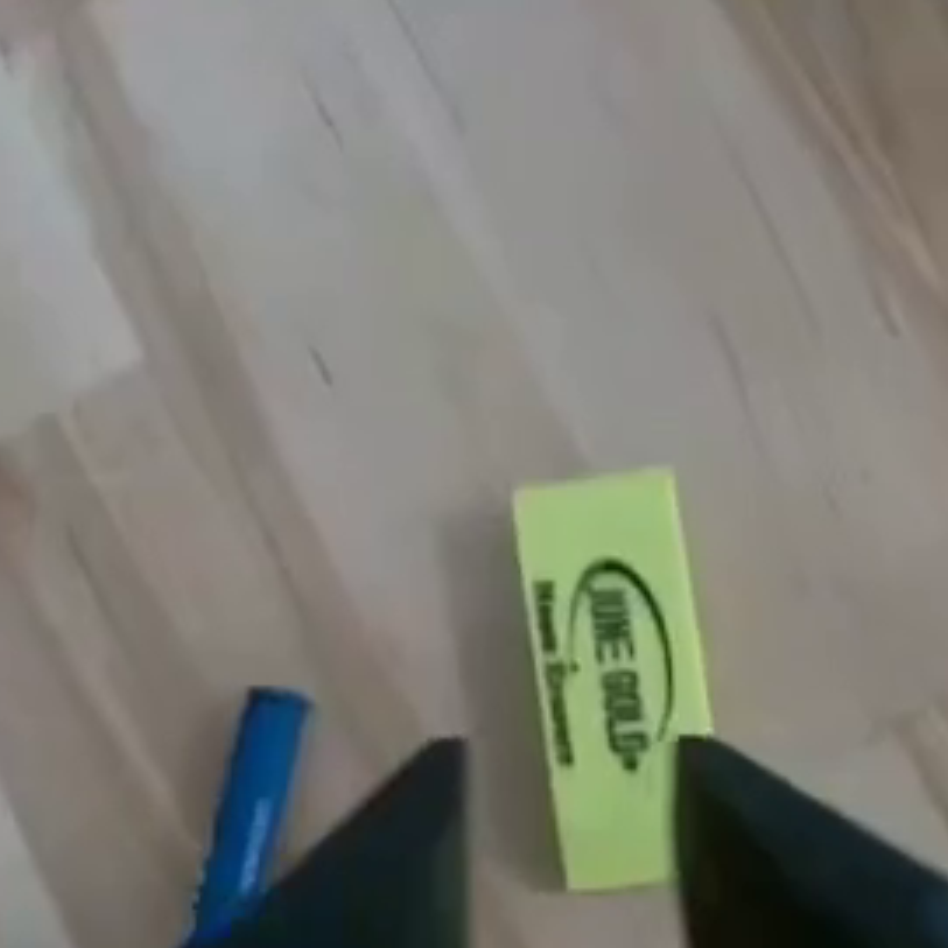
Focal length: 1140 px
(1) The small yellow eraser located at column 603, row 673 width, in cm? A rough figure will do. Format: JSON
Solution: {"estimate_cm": 2}
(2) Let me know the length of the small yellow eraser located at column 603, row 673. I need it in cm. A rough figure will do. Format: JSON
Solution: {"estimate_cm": 5}
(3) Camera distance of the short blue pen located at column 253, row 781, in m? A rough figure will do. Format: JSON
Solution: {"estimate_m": 0.14}
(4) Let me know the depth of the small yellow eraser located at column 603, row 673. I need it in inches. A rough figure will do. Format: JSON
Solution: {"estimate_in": 5}
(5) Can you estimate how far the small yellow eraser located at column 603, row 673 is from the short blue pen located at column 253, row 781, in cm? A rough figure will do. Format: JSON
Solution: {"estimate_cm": 5}
